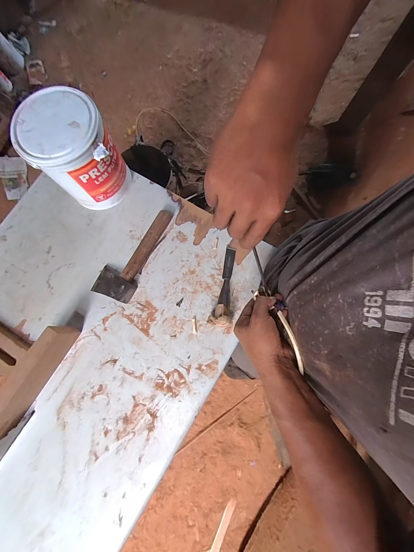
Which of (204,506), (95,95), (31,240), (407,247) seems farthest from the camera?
(95,95)

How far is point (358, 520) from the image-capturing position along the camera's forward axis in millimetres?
222

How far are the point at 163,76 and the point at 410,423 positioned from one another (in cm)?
212.0

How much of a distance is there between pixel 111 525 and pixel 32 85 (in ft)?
7.811

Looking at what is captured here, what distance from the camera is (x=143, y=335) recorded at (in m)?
0.559

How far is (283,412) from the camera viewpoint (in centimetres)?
28.6

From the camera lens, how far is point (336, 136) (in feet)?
3.868

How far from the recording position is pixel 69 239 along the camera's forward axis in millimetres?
611

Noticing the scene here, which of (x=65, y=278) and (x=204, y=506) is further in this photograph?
(x=204, y=506)

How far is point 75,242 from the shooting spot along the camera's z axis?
610 mm

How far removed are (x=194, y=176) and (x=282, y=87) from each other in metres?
1.354

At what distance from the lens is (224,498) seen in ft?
3.565

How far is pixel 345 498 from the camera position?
23.3 centimetres

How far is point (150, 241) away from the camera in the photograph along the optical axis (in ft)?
1.923

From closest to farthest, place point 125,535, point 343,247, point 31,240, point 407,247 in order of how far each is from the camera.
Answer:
point 407,247
point 343,247
point 125,535
point 31,240

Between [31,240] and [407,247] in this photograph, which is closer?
[407,247]

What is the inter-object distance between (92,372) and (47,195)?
49.7 centimetres

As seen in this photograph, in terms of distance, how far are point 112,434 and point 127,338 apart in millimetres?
213

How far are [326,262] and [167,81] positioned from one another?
1.942 m

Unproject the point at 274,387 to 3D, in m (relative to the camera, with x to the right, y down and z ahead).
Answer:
(0.091, 0.152, 0.298)

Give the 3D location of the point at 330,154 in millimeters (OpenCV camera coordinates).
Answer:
(655, -645, 1200)

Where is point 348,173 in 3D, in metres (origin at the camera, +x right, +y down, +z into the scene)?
(0.752, -0.539, 1.196)

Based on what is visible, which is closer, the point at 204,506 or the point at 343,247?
the point at 343,247
